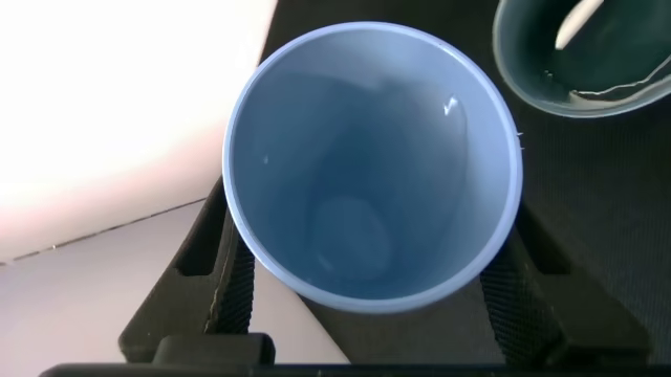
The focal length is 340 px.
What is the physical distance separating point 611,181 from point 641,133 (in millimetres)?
32

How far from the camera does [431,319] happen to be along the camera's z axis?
1.111 ft

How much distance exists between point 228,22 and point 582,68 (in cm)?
32.0

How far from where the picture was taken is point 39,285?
0.428 metres

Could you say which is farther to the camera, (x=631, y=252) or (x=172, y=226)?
(x=172, y=226)

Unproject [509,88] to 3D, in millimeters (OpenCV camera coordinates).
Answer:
(126, -69, 236)

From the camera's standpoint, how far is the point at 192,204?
548mm

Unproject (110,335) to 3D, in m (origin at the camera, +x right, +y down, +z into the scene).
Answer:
(-0.270, 0.184, 0.414)

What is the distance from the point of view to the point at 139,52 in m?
0.333

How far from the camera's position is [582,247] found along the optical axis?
23.4 centimetres

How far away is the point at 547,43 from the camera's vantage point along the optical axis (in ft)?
0.660

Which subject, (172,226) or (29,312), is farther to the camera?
(172,226)

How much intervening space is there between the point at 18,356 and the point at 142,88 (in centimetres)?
33.5

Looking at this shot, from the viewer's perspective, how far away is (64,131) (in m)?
0.351

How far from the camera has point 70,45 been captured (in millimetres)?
295

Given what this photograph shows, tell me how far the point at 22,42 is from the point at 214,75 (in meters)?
0.170

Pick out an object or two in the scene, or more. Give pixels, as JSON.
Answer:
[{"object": "tumbler", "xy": [372, 169]}]

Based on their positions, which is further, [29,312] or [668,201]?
[29,312]
